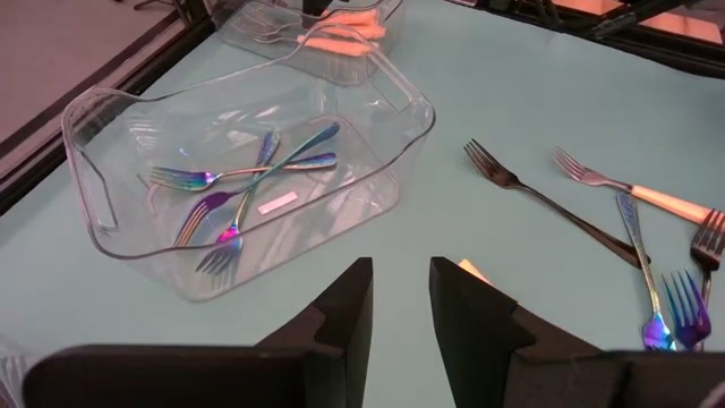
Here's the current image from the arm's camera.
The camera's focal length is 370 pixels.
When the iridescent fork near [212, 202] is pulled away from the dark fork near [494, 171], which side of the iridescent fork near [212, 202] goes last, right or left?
right

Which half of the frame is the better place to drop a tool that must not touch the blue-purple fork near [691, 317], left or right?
left

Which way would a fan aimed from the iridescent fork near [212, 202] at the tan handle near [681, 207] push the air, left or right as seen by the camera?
right

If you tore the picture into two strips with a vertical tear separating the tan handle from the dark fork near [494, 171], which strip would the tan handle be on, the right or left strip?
right

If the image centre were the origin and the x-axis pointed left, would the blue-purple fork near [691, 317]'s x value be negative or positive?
negative

